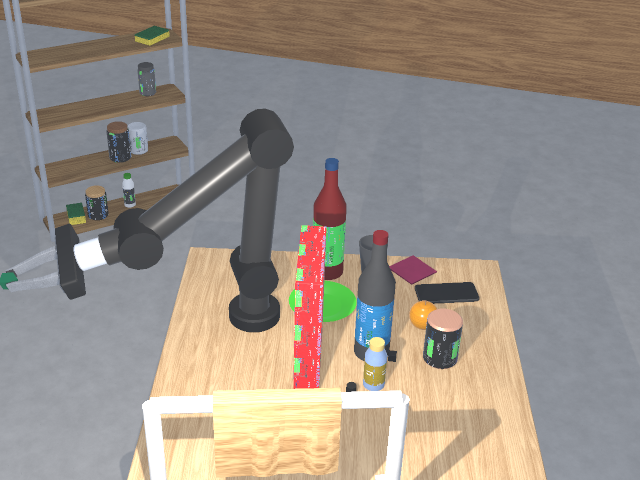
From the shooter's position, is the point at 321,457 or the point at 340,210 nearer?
the point at 321,457

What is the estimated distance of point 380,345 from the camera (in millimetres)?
1799

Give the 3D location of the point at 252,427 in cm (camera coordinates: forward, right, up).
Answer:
(143.1, -10.6, -29.5)

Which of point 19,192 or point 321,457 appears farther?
point 19,192

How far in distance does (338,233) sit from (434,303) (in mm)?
274

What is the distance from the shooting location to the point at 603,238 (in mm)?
3633

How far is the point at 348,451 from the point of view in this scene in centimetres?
171.3

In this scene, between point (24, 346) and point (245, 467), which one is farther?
point (24, 346)

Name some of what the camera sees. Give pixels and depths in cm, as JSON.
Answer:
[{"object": "bottle", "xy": [375, 365], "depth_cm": 181.3}]

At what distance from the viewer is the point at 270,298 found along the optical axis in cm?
204.0

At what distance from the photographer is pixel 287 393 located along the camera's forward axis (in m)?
1.423

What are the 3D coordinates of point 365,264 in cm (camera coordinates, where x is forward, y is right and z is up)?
(215.3, 10.8, -5.8)

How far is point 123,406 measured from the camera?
277.7 centimetres

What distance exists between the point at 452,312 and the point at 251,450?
612 mm

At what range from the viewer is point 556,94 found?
475.7cm

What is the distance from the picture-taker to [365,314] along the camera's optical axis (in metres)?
1.859

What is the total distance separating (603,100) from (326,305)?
3.130 metres

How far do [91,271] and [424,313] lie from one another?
1735 millimetres
